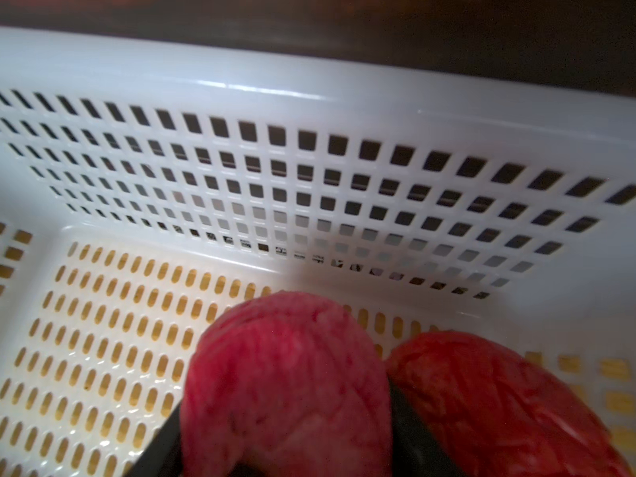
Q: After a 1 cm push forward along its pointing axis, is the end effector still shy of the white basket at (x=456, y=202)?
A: yes
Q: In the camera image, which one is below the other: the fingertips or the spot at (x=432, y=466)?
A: In the camera image, the spot at (x=432, y=466) is below the fingertips.
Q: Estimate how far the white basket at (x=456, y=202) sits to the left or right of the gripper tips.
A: 6.0 cm right, approximately.
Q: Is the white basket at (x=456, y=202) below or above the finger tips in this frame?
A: In the frame, the white basket at (x=456, y=202) is above the finger tips.
